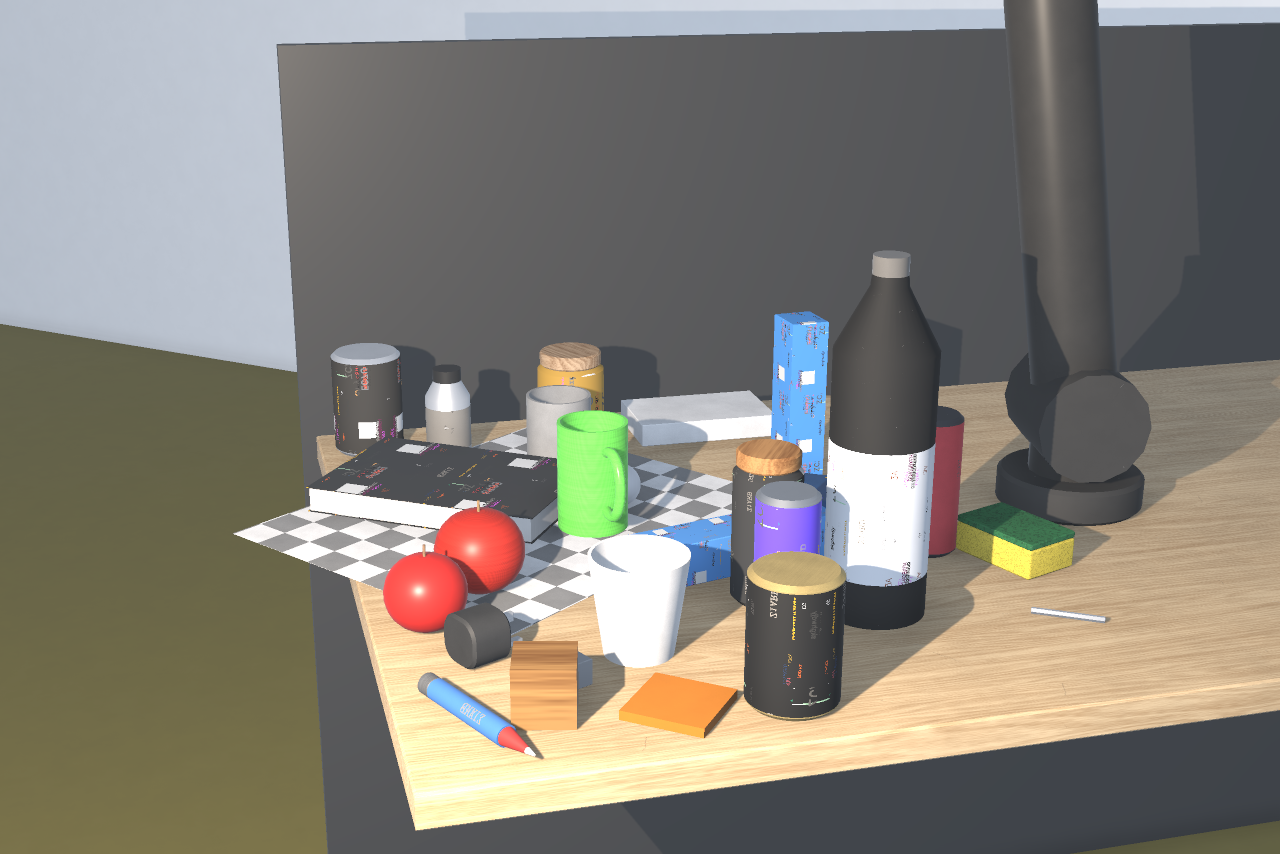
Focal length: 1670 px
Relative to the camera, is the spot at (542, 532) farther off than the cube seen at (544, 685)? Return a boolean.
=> true
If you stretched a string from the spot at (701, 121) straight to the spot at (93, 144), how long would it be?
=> About 11.2 ft apart.
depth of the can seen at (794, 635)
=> The depth is 4.0 ft.
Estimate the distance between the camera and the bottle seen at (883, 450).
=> It's 4.4 ft away.
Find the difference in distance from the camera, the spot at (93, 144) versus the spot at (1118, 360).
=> Around 8.8 ft deeper.
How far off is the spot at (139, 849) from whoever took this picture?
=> It's 8.1 ft away.
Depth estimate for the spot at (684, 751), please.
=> Roughly 4.0 ft from the viewpoint.
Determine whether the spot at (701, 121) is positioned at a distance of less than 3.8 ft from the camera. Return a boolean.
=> false
